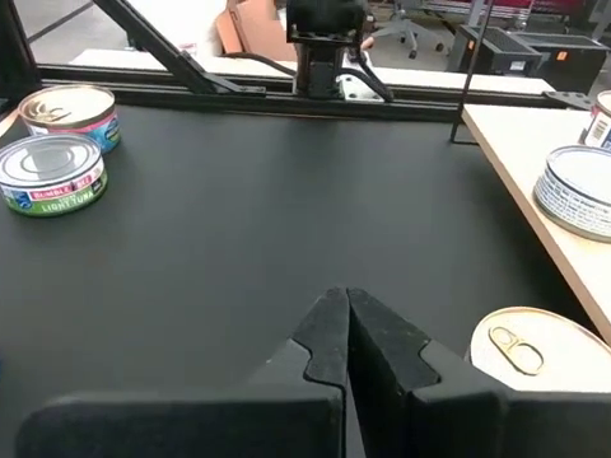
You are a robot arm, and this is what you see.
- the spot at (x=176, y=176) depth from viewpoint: 16 in
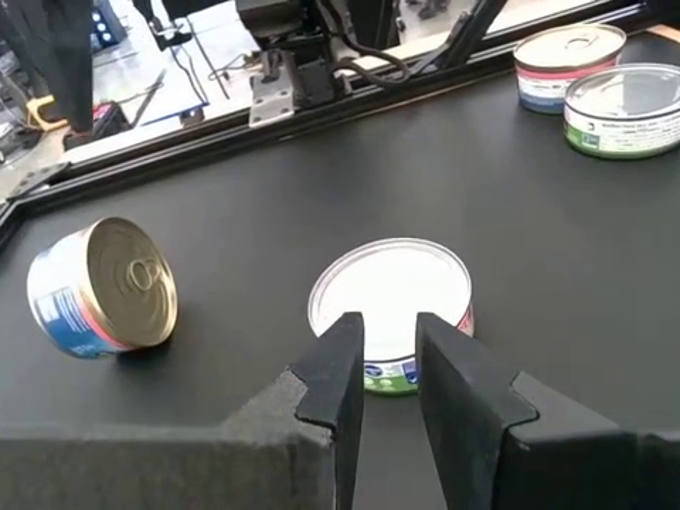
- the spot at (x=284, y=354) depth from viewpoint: 11 in
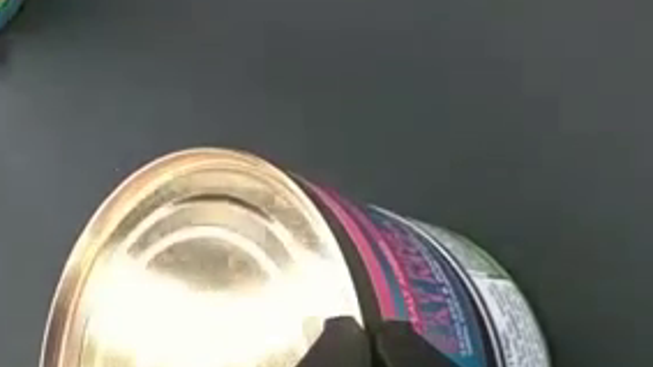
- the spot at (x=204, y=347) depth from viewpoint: 5 in
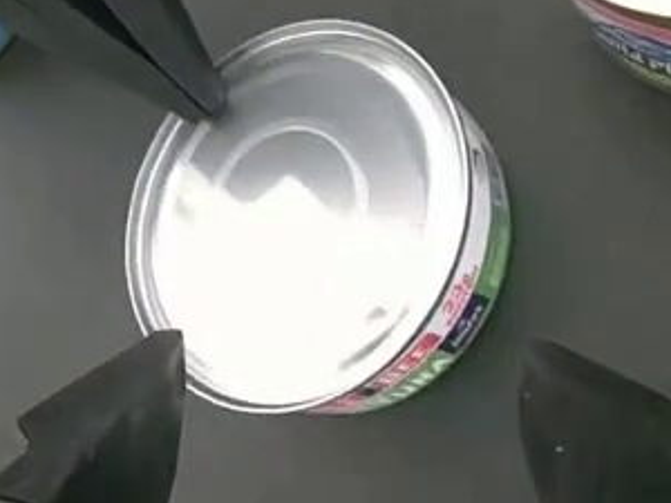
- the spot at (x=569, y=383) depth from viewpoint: 4 in
